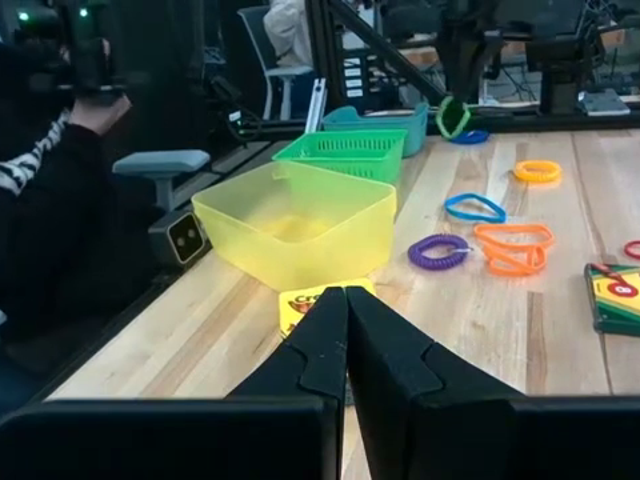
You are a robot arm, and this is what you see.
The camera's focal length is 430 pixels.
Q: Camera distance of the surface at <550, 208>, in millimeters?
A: I'd estimate 449 mm.
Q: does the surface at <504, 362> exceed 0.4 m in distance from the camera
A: No.
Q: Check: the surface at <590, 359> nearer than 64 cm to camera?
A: Yes.
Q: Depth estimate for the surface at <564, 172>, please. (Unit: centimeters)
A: Roughly 52.1 cm from the viewpoint.
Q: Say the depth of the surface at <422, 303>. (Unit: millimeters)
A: That's 349 mm.
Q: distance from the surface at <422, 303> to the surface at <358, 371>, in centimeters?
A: Best guess: 27.1 cm.
